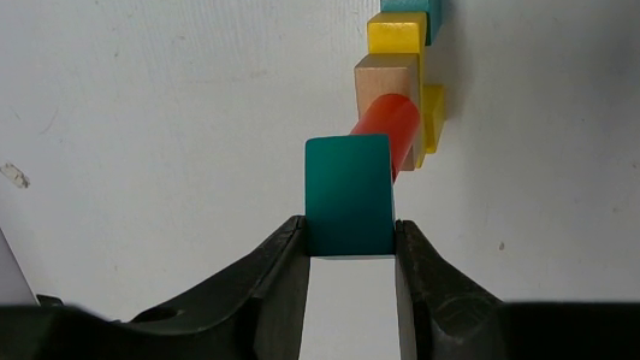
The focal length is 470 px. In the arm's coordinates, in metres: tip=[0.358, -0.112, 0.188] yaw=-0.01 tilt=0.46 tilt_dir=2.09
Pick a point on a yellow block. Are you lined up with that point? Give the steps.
Yellow block: pixel (433, 93)
Going straight down, the gripper lands at: (352, 229)
Offset right in the image ≈ 0.004 m
Offset up in the image ≈ -0.006 m (as if seen from straight overhead; perspective puts the point's pixel above the landing spot)
Image right, in the arm's axes = (cos(yaw), sin(yaw)) = (cos(-0.01), sin(-0.01)) = (1.000, -0.010)
Image up, in the arm's axes = (-sin(yaw), cos(yaw)) = (0.010, 1.000)
Move = offset right * image right + offset up * image up = 0.004 * (1.000, -0.010) + (-0.006) * (0.010, 1.000) = (0.004, -0.006) m
New position = tip + move = (0.358, -0.112) + (0.004, -0.006) = (0.362, -0.118) m
Distance to move = sqrt(0.004^2 + (-0.006)^2) = 0.007 m
Lined up (within 0.02 m)? 0.007 < 0.02, so yes
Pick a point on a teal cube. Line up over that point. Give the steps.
Teal cube: pixel (348, 169)
Going straight down, the gripper lands at: (352, 229)
Offset right in the image ≈ -0.001 m
Offset up in the image ≈ 0.020 m
Image right, in the arm's axes = (cos(yaw), sin(yaw)) = (cos(-0.01), sin(-0.01)) = (1.000, -0.010)
Image up, in the arm's axes = (-sin(yaw), cos(yaw)) = (0.010, 1.000)
Move = offset right * image right + offset up * image up = -0.001 * (1.000, -0.010) + 0.020 * (0.010, 1.000) = (-0.001, 0.020) m
New position = tip + move = (0.358, -0.112) + (-0.001, 0.020) = (0.357, -0.092) m
Distance to move = sqrt((-0.001)^2 + 0.020^2) = 0.02002 m
Lined up before moving (within 0.02 m)? 0.02002 >= 0.02, so no
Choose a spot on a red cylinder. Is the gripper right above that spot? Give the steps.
Red cylinder: pixel (391, 114)
Going straight down, the gripper lands at: (352, 229)
Offset right in the image ≈ 0.000 m
Offset up in the image ≈ 0.018 m
Image right, in the arm's axes = (cos(yaw), sin(yaw)) = (cos(-0.01), sin(-0.01)) = (1.000, -0.010)
Image up, in the arm's axes = (-sin(yaw), cos(yaw)) = (0.010, 1.000)
Move = offset right * image right + offset up * image up = 0.000 * (1.000, -0.010) + 0.018 * (0.010, 1.000) = (0.000, 0.018) m
New position = tip + move = (0.358, -0.112) + (0.000, 0.018) = (0.358, -0.094) m
Distance to move = sqrt(0.000^2 + 0.018^2) = 0.018 m
Lined up (within 0.02 m)? 0.018 < 0.02, so yes
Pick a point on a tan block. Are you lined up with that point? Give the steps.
Tan block: pixel (383, 75)
Going straight down, the gripper lands at: (352, 229)
Offset right in the image ≈ -0.009 m (as if seen from straight overhead; perspective puts the point's pixel right of the landing spot)
Offset up in the image ≈ 0.027 m
Image right, in the arm's axes = (cos(yaw), sin(yaw)) = (cos(-0.01), sin(-0.01)) = (1.000, -0.010)
Image up, in the arm's axes = (-sin(yaw), cos(yaw)) = (0.010, 1.000)
Move = offset right * image right + offset up * image up = -0.009 * (1.000, -0.010) + 0.027 * (0.010, 1.000) = (-0.009, 0.027) m
New position = tip + move = (0.358, -0.112) + (-0.009, 0.027) = (0.349, -0.085) m
Distance to move = sqrt((-0.009)^2 + 0.027^2) = 0.028 m
Lined up (within 0.02 m)? 0.028 >= 0.02, so no
